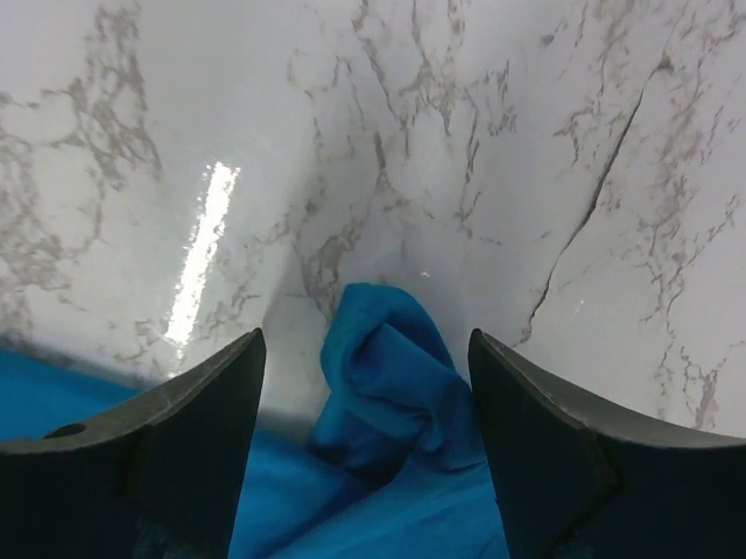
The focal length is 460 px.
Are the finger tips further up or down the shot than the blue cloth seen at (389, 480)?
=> up
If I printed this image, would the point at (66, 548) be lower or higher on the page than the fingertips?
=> lower
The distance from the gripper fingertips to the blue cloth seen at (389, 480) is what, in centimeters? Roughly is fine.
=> about 5 centimeters
